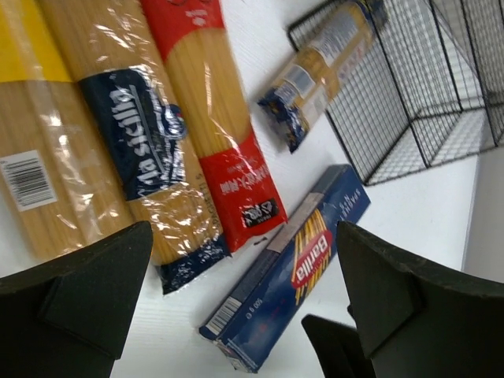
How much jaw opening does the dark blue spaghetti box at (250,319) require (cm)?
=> I'd say 7.0 cm.
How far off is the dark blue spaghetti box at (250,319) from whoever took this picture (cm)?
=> About 31.1 cm from the camera.
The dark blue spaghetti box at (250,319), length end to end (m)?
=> close to 0.267 m
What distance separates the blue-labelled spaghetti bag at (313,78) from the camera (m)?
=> It's 0.363 m away.
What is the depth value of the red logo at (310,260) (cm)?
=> 35.5 cm, roughly.
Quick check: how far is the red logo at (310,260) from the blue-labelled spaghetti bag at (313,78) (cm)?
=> I'd say 21.3 cm.
